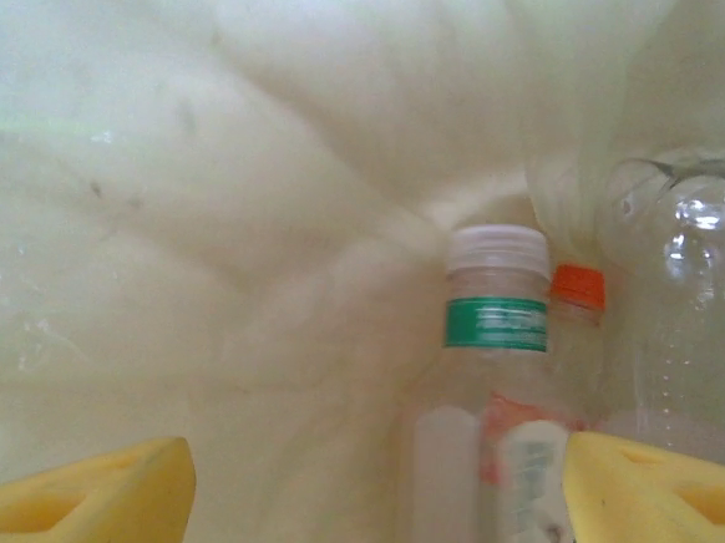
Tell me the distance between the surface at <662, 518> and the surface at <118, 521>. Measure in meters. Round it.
Around 0.07 meters
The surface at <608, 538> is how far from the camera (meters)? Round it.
Around 0.08 meters
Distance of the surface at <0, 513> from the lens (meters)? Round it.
Around 0.07 meters
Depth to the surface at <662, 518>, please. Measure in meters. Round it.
Around 0.06 meters
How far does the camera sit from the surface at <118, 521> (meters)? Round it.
Around 0.07 meters
